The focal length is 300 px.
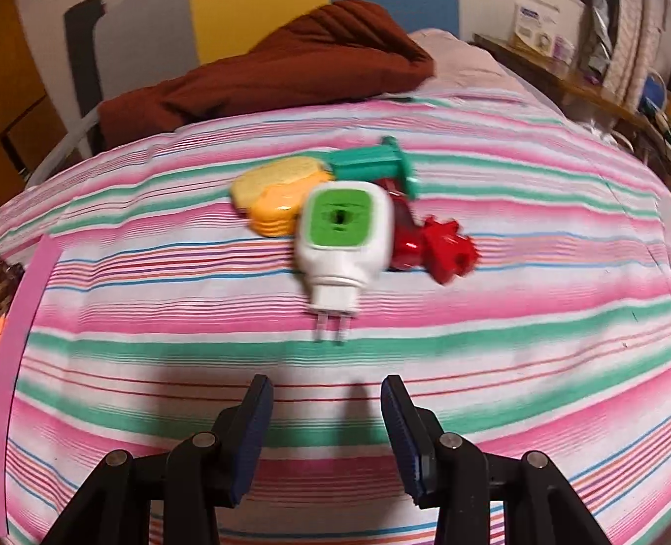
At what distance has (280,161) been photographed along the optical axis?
0.732 feet

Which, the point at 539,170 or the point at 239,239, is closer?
the point at 239,239

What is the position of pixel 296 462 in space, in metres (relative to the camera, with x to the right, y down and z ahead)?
(-0.018, 0.089, 0.122)

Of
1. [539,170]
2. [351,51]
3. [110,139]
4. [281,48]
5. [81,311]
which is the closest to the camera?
[81,311]

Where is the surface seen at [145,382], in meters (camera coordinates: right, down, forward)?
(-0.112, 0.063, 0.144)

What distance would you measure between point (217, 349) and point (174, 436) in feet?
0.18

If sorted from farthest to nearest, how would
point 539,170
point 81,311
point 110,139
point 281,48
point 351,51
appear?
point 281,48
point 110,139
point 351,51
point 539,170
point 81,311

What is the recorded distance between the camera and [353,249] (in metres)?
0.15

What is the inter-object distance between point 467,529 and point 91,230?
0.35m

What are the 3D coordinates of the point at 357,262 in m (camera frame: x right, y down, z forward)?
(0.011, -0.005, 0.152)

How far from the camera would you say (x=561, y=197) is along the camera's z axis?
0.24m

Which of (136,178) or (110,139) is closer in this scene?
(136,178)

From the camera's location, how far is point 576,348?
0.487 feet

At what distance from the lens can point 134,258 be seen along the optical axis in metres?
0.20

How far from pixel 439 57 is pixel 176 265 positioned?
1.941 ft

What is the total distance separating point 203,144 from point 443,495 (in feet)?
1.18

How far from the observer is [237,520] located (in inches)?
4.01

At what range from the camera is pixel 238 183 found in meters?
0.21

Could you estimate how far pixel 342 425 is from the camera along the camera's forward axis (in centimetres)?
13.3

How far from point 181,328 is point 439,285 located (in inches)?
6.40

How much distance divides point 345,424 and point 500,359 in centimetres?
9.5

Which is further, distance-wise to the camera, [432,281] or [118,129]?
[118,129]

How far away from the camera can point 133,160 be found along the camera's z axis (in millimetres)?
305
